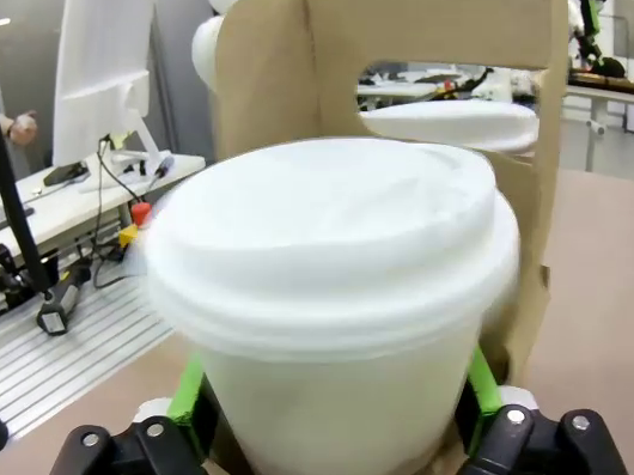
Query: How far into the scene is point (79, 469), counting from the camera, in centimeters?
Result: 7.5 cm
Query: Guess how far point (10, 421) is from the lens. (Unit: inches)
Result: 16.5 in
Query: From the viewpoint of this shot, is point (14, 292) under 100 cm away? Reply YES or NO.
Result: YES
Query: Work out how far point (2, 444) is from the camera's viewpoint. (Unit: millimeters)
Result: 381 mm
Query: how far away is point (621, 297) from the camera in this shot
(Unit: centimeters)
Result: 31.0 cm
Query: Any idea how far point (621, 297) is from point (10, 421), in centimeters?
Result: 68.8 cm
